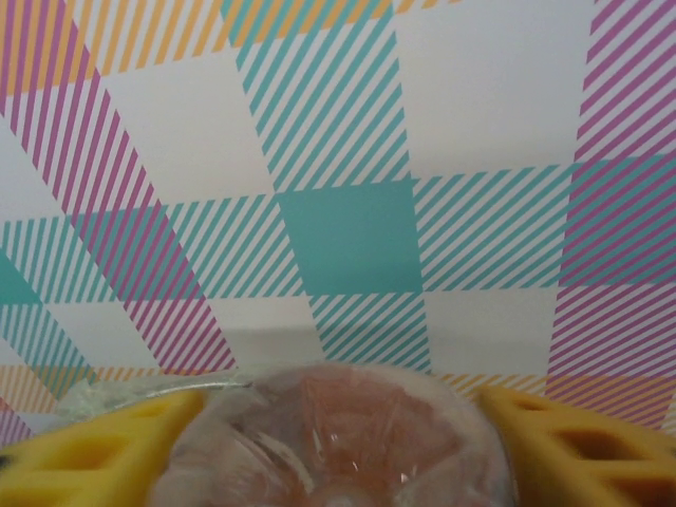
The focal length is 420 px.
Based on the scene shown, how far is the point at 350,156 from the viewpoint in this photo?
246mm

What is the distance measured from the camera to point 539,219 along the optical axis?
0.247 metres

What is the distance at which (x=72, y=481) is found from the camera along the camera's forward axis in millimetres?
58

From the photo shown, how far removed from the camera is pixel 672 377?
299mm

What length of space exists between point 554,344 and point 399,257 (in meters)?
0.134

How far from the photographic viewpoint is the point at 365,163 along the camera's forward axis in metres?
0.247

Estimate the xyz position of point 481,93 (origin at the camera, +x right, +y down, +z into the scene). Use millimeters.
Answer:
(76, -83, 213)

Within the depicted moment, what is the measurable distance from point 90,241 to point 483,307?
1.000ft

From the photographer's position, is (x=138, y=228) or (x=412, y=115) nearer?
(x=412, y=115)

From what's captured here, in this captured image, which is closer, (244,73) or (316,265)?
(244,73)

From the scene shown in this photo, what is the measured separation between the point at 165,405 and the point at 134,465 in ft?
0.053

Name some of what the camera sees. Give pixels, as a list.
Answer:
- crushed copper-brown bottle (338,437)

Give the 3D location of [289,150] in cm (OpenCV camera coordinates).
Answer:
(-2.6, -6.3, 25.1)

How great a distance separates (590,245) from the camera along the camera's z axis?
9.89 inches

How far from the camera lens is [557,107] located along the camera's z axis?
21.0 centimetres

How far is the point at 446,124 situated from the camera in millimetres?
225

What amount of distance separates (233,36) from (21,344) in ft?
1.340

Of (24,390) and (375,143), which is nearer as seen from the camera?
(375,143)
